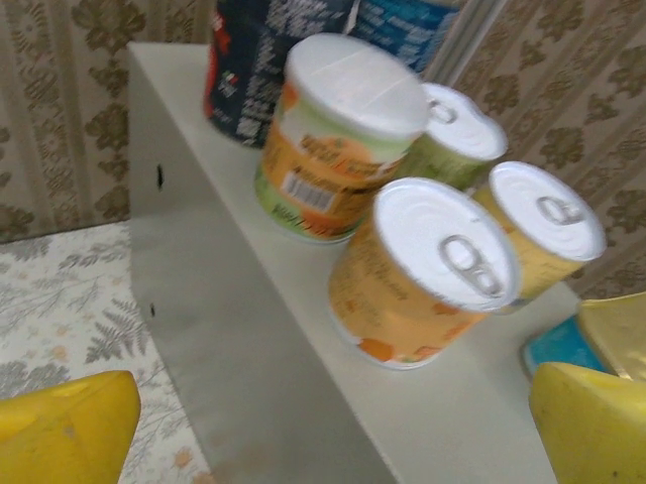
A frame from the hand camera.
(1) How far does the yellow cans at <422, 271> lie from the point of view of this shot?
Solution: It's roughly 15.8 cm from the lens.
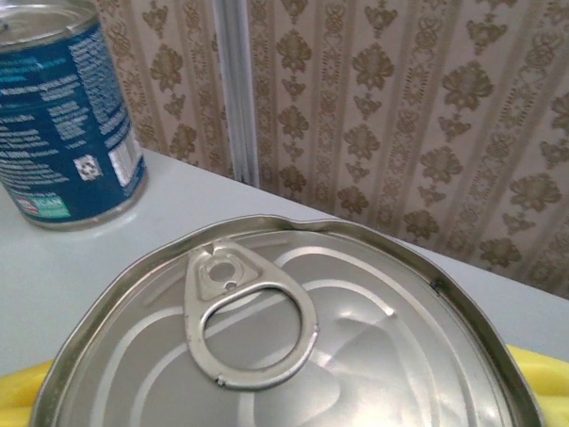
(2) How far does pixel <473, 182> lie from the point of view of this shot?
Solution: It's roughly 59.3 cm from the lens.
